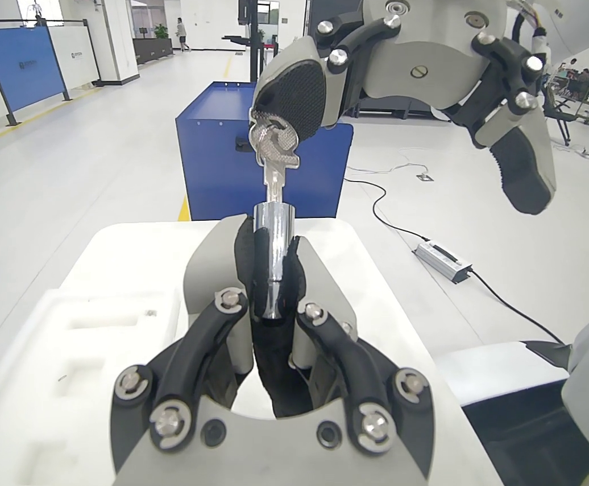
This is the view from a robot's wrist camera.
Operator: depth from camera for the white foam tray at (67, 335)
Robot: 34.0 centimeters
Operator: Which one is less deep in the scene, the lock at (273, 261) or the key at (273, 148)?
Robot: the lock
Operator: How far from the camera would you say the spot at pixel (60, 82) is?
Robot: 373.2 centimeters
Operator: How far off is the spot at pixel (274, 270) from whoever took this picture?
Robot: 11.1 centimeters
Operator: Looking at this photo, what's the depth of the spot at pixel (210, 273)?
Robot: 9.6 centimeters
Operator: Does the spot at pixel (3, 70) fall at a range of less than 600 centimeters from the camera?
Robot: yes
